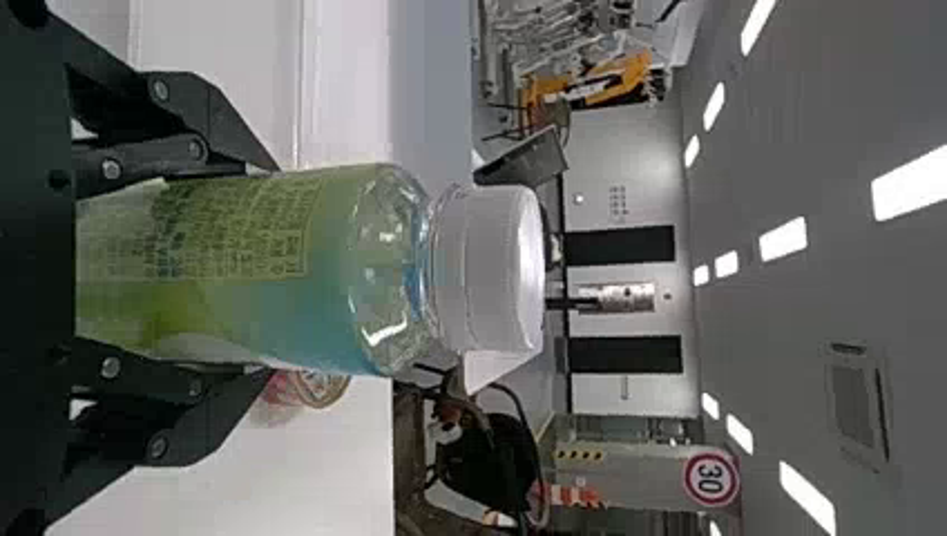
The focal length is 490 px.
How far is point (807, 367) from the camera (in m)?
3.905
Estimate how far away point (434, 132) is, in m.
0.459
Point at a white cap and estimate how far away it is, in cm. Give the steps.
Position in the image: (488, 262)
Endpoints: (489, 188), (489, 349)
Size in the image = 349 - 188 = 161 px
True size ≈ 3.8 cm
Distance from the camera = focal length × true size / size in the image = 490 × 3.8 / 161 = 11.6 cm
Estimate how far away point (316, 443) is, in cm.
34.0
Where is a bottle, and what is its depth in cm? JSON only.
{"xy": [311, 271], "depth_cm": 10.9}
